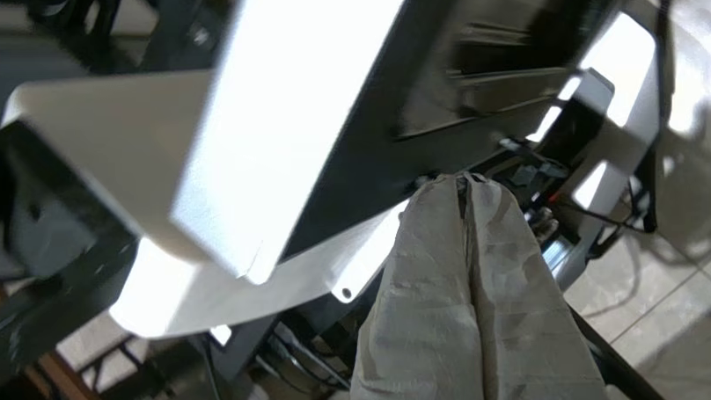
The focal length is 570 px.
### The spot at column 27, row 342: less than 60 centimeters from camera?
yes

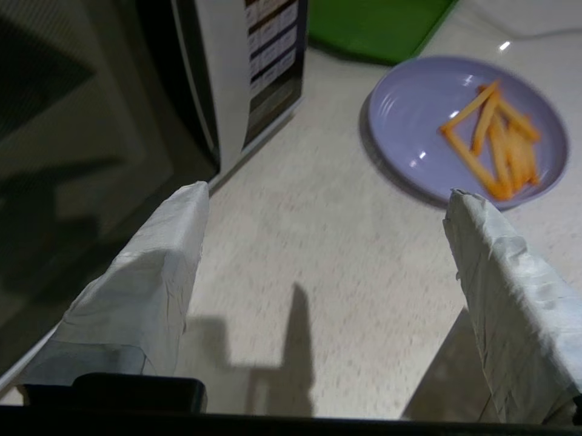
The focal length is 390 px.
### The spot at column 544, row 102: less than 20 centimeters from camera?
no

